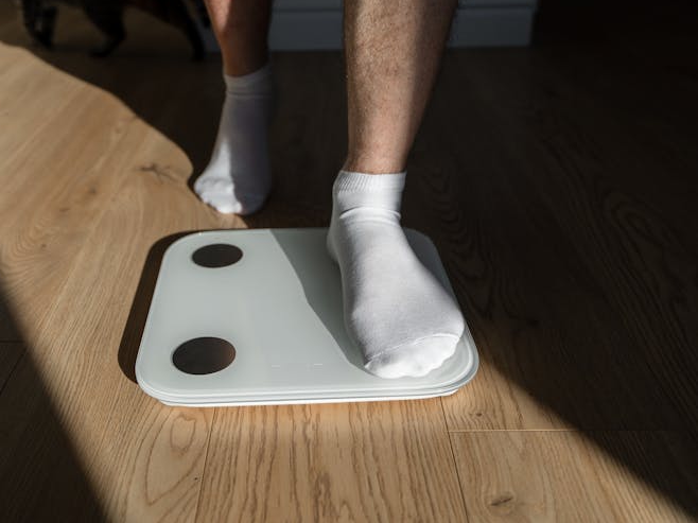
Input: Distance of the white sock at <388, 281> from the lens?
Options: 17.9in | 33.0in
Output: 33.0in
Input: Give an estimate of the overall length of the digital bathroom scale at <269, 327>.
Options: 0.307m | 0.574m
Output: 0.307m
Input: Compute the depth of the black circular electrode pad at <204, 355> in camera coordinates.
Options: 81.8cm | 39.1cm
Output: 81.8cm
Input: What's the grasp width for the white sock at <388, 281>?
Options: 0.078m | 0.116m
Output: 0.078m
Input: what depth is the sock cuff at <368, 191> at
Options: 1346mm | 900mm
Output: 900mm
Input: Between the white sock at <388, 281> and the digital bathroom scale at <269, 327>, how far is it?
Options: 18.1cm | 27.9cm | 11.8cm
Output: 11.8cm
